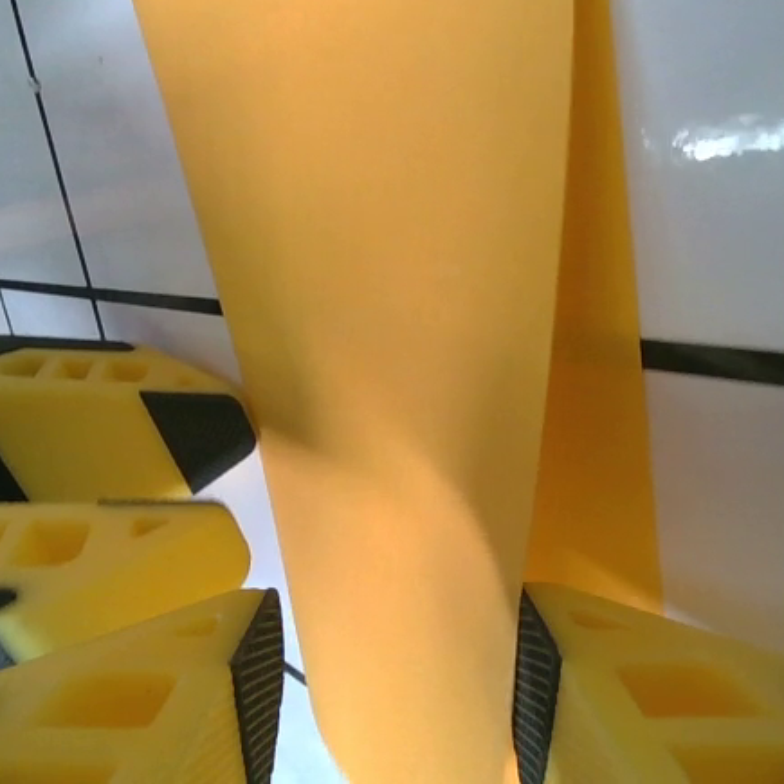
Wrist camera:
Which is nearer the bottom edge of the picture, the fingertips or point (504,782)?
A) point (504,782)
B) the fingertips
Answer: A
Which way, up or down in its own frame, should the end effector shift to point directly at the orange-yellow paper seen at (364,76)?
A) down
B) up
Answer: B
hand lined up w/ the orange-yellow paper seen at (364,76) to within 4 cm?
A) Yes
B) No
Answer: B
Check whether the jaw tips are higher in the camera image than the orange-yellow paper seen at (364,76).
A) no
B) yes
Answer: A
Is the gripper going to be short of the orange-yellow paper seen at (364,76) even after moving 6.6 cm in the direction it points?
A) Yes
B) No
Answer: B
